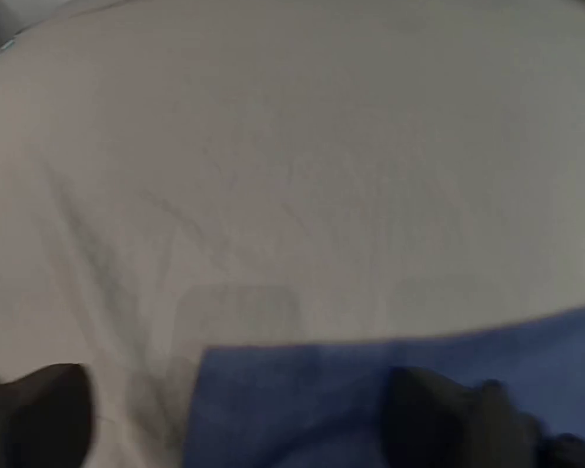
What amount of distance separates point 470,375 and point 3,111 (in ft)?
1.589

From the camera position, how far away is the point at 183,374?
4.72 inches

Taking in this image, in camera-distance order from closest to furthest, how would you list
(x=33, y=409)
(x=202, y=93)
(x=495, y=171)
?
(x=33, y=409) → (x=495, y=171) → (x=202, y=93)

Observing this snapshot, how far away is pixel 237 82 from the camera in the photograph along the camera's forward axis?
0.246 metres

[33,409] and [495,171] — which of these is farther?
[495,171]

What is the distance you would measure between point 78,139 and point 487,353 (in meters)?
0.295

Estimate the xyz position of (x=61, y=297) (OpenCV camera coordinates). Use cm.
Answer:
(-11.5, 3.4, 14.0)

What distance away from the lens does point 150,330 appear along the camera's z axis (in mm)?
131

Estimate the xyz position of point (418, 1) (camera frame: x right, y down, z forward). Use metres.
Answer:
(0.188, -0.314, 0.372)

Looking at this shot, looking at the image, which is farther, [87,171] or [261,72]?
[261,72]

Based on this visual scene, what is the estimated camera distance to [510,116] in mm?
211

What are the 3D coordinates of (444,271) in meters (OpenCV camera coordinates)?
(0.069, 0.017, 0.143)

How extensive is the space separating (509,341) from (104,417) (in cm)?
17.0

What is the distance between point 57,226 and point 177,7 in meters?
0.417

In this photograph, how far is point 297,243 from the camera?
15.5 centimetres

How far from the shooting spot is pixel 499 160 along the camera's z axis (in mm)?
184

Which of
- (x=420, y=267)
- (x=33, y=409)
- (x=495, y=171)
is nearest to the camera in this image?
(x=33, y=409)

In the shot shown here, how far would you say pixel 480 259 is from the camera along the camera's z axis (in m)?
0.145

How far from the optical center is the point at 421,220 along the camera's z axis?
0.525ft

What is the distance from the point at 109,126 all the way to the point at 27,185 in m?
0.079

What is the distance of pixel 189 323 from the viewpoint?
133mm

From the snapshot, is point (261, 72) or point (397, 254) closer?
point (397, 254)

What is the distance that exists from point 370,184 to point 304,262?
5.9 cm
